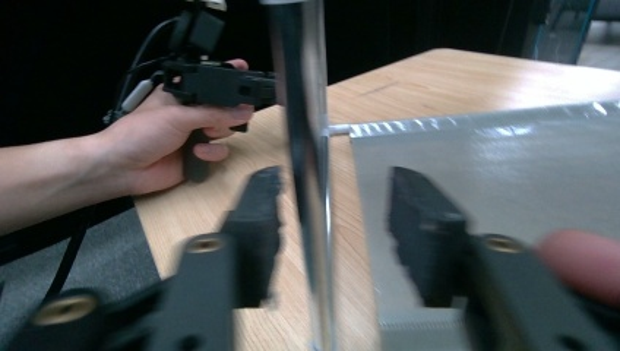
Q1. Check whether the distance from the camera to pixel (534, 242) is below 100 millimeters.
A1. no

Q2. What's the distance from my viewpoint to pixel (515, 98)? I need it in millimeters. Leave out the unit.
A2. 397

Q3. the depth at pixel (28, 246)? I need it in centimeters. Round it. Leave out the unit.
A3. 112

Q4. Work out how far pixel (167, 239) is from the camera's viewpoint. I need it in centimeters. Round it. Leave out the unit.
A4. 26

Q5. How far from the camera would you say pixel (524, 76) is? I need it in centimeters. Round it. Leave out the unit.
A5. 45

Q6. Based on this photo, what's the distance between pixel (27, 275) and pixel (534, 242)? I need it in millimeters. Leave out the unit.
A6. 1455

